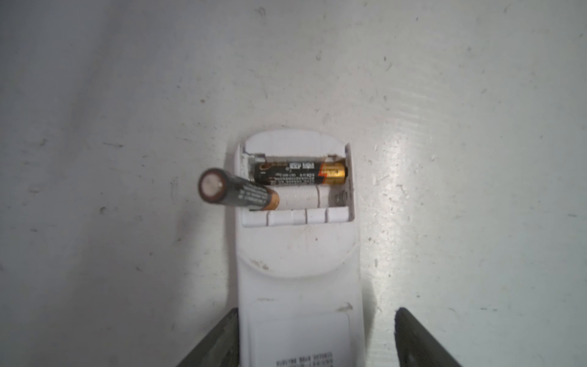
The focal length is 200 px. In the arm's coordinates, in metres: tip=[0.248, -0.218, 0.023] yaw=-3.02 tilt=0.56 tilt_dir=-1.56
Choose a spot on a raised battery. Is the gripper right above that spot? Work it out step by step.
Raised battery: pixel (234, 192)
Going straight down, the gripper lands at: (315, 320)
Error right in the picture ≈ -0.026 m
Error up in the picture ≈ 0.050 m
Picture right, in the arm's axes = (cos(yaw), sin(yaw)) = (cos(-3.02), sin(-3.02)) = (-0.993, -0.121)
Picture up, in the arm's axes = (-sin(yaw), cos(yaw)) = (0.121, -0.993)
Move = error right × picture right + error up × picture up = -0.026 × (-0.993, -0.121) + 0.050 × (0.121, -0.993) = (0.032, -0.047) m
Target = tip + move = (0.248, -0.218) + (0.032, -0.047) = (0.280, -0.265) m
Distance to move = √(0.032² + (-0.047)²) = 0.057 m
Lined up (within 0.02 m)? 0.057 ≥ 0.02, so no
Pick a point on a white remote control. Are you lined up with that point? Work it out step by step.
White remote control: pixel (298, 270)
Going straight down, the gripper lands at: (315, 320)
Error right in the picture ≈ -0.007 m
Error up in the picture ≈ 0.023 m
Picture right, in the arm's axes = (cos(yaw), sin(yaw)) = (cos(-3.02), sin(-3.02)) = (-0.993, -0.121)
Picture up, in the arm's axes = (-sin(yaw), cos(yaw)) = (0.121, -0.993)
Move = error right × picture right + error up × picture up = -0.007 × (-0.993, -0.121) + 0.023 × (0.121, -0.993) = (0.010, -0.022) m
Target = tip + move = (0.248, -0.218) + (0.010, -0.022) = (0.258, -0.240) m
Distance to move = √(0.010² + (-0.022)²) = 0.024 m
Lined up (within 0.02 m)? 0.024 ≥ 0.02, so no
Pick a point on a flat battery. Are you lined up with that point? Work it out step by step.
Flat battery: pixel (298, 173)
Going straight down, the gripper lands at: (315, 320)
Error right in the picture ≈ -0.007 m
Error up in the picture ≈ 0.062 m
Picture right, in the arm's axes = (cos(yaw), sin(yaw)) = (cos(-3.02), sin(-3.02)) = (-0.993, -0.121)
Picture up, in the arm's axes = (-sin(yaw), cos(yaw)) = (0.121, -0.993)
Move = error right × picture right + error up × picture up = -0.007 × (-0.993, -0.121) + 0.062 × (0.121, -0.993) = (0.014, -0.061) m
Target = tip + move = (0.248, -0.218) + (0.014, -0.061) = (0.262, -0.279) m
Distance to move = √(0.014² + (-0.061)²) = 0.063 m
Lined up (within 0.02 m)? 0.063 ≥ 0.02, so no
